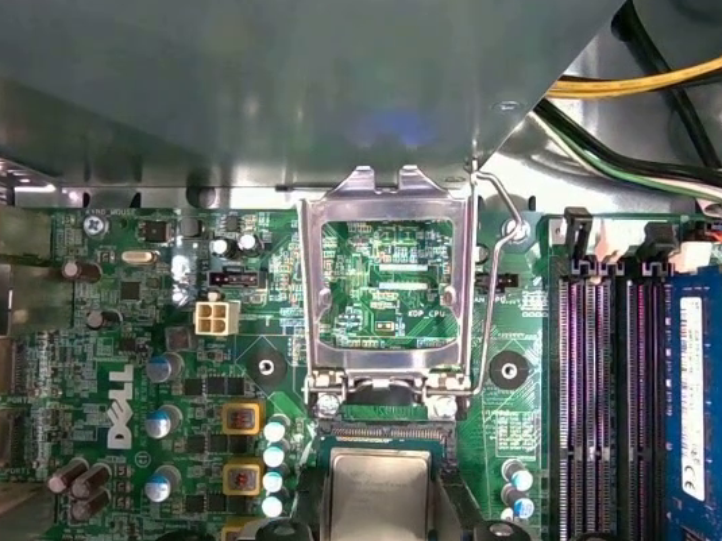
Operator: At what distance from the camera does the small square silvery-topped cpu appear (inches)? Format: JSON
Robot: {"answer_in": 6.2}
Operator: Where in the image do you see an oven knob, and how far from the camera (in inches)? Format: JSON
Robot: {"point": null, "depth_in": null}
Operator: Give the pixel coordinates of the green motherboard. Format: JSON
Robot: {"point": [123, 356]}
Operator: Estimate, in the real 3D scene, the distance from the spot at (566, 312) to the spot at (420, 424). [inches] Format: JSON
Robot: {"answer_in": 2.2}
